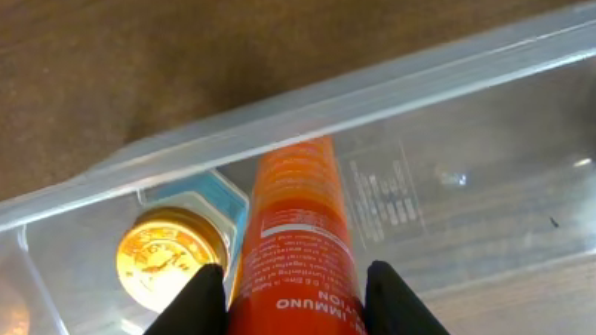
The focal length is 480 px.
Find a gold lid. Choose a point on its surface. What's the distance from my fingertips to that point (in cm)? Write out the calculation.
Where the fingertips would meet: pixel (296, 288), depth ≈ 9.5 cm
Gold lid: pixel (172, 243), depth ≈ 16.8 cm
Ahead = object depth − fingertip depth = 16.8 − 9.5 = 7.3 cm
Right of the fingertips ≈ -4.4 cm
Down from the fingertips ≈ 1.0 cm
Total distance = √(ahead² + right² + down²) = √(7.3² + (-4.4)² + 1.0²) = 8.6 cm
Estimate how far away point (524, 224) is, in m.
0.219
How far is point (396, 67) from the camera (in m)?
0.205
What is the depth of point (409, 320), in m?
0.069
